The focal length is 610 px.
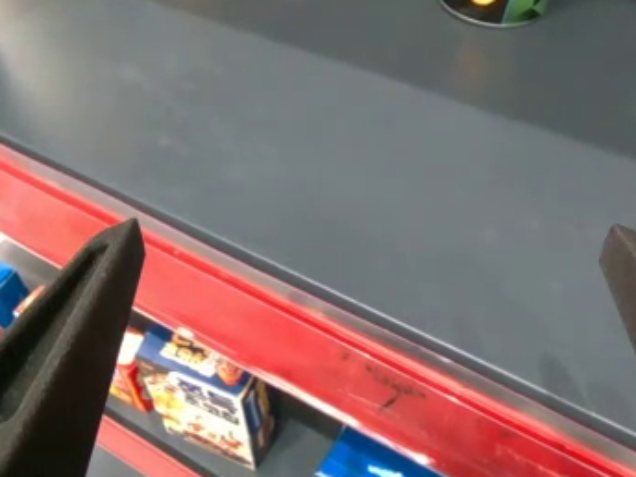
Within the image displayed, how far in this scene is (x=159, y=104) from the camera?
1.127 feet

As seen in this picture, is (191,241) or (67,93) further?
(67,93)

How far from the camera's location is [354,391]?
0.27 metres

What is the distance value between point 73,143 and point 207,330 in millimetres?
122

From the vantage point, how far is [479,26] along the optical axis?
1.327 ft

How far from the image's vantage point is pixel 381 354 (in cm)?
25.8

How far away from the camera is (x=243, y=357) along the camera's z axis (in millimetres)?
291

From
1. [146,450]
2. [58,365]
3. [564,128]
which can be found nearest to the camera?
[58,365]

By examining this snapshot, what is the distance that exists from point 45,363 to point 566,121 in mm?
325

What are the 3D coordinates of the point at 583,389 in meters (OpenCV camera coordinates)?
(0.107, 0.061, 0.240)

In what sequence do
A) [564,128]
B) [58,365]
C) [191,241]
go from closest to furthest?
[58,365], [191,241], [564,128]

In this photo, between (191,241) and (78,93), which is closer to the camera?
(191,241)

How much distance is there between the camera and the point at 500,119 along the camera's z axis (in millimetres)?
344

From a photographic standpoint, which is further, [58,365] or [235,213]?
[235,213]

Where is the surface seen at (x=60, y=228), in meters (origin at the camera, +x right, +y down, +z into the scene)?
(-0.130, -0.005, 0.309)

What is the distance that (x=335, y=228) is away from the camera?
289mm

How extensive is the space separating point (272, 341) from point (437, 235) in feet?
0.30

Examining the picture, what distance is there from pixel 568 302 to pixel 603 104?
0.492ft

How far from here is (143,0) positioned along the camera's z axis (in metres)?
0.42

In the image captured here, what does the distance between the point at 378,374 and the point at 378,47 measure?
0.22 meters

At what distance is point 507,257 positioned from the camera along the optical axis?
281 millimetres

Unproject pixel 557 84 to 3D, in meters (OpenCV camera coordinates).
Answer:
(0.145, -0.093, 0.366)

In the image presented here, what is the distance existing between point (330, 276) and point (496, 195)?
10.0cm
